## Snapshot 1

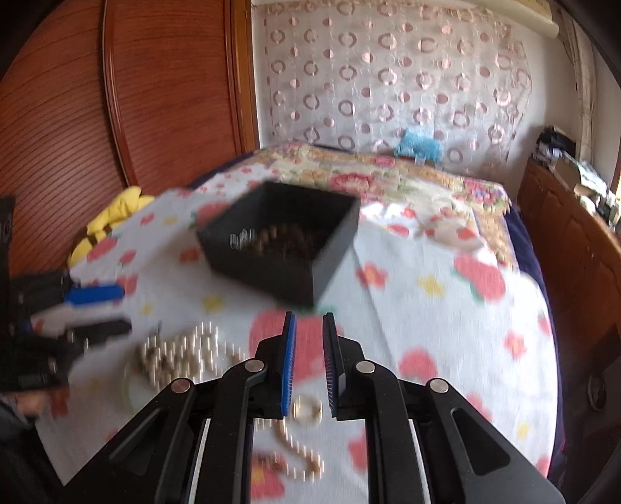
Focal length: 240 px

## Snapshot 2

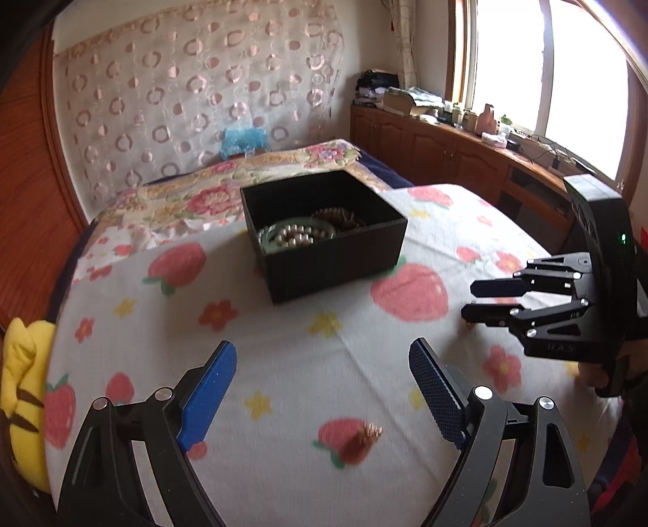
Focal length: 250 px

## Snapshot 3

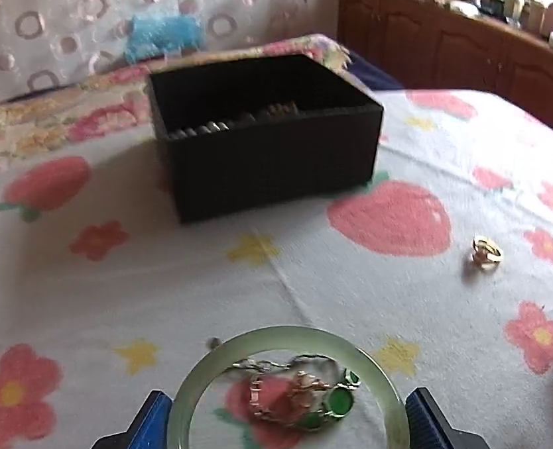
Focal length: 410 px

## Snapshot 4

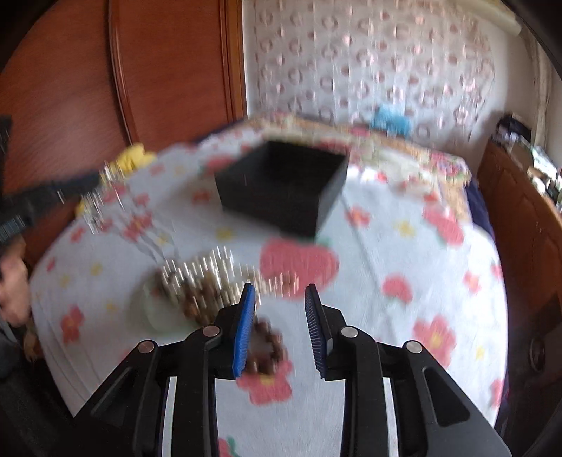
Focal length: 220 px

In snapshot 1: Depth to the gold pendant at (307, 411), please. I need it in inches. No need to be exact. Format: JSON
{"result_in": 6}
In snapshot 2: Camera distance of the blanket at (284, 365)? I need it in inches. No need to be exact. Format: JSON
{"result_in": 7}
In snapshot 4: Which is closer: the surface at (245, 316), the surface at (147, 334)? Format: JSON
{"result": "surface at (245, 316)"}
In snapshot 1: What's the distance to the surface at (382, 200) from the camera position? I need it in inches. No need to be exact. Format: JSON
{"result_in": 36}
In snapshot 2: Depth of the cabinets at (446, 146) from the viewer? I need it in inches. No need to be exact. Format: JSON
{"result_in": 49}
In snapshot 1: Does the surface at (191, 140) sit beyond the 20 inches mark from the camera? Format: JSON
{"result": true}
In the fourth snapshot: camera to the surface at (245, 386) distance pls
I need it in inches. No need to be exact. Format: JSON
{"result_in": 5}
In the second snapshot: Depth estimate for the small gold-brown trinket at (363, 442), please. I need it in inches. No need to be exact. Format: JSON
{"result_in": 5}
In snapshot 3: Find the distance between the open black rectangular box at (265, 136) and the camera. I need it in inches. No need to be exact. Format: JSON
{"result_in": 9}
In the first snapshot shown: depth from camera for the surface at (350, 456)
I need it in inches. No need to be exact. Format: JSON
{"result_in": 5}
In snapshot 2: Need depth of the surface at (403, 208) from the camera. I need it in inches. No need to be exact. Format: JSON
{"result_in": 13}
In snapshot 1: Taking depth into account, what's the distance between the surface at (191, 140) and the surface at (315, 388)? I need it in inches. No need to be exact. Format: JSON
{"result_in": 46}
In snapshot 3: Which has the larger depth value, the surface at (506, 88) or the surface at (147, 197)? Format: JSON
{"result": "surface at (506, 88)"}
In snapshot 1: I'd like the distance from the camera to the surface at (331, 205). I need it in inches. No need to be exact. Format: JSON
{"result_in": 11}
